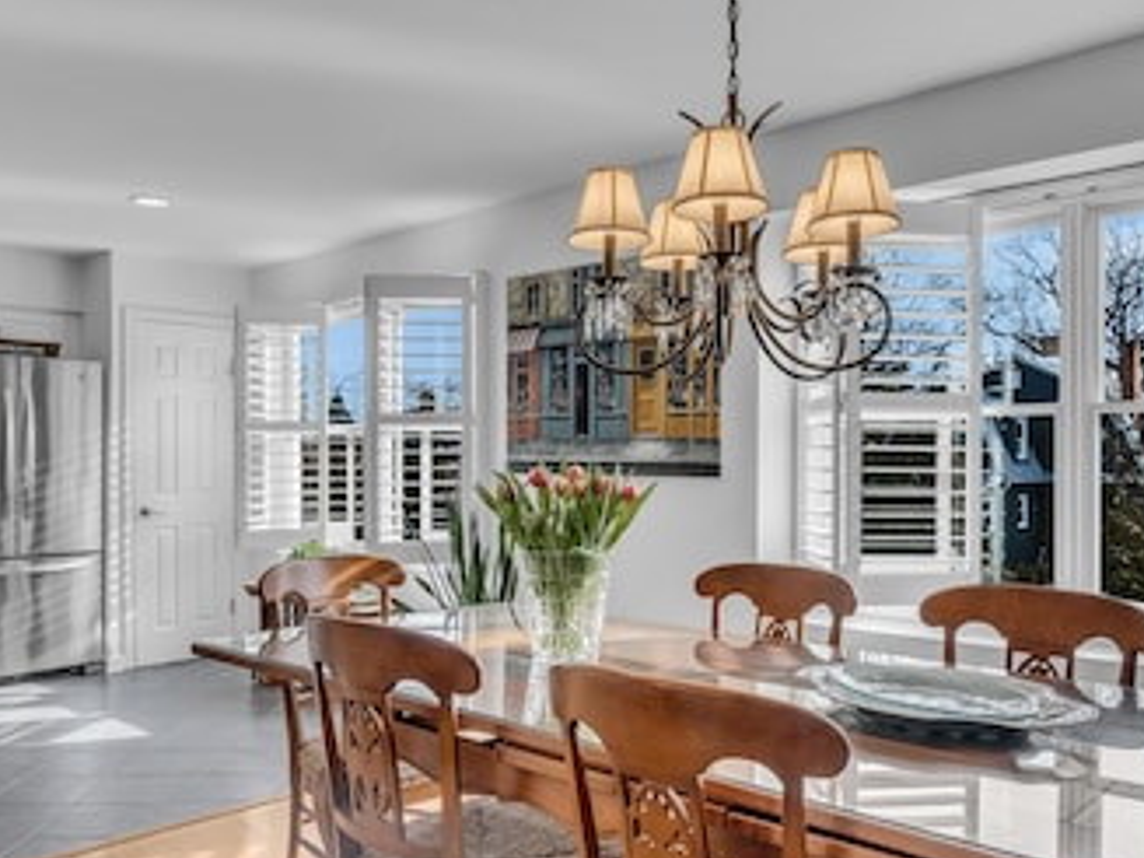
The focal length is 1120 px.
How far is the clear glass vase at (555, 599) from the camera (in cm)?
232.0
